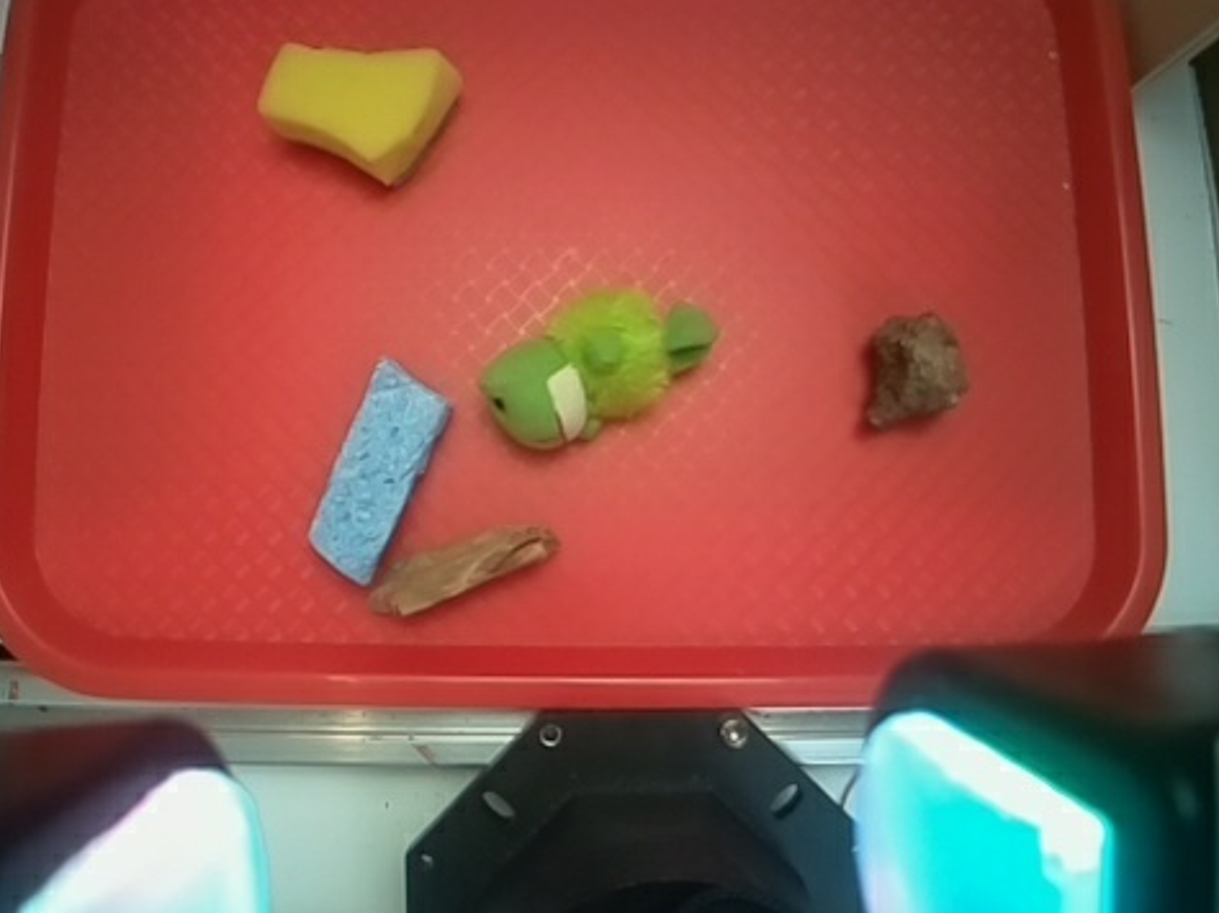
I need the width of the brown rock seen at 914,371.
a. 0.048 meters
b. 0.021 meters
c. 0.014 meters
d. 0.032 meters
d.
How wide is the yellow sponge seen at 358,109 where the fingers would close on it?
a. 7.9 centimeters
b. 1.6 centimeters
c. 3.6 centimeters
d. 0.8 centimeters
c.
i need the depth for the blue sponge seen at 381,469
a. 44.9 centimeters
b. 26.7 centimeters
b.
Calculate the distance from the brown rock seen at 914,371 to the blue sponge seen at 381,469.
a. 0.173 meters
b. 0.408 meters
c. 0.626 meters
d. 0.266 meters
a.
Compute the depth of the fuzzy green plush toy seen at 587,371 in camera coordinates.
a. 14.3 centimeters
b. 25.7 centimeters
b.
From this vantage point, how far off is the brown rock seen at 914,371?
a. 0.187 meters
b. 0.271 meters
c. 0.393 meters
b.
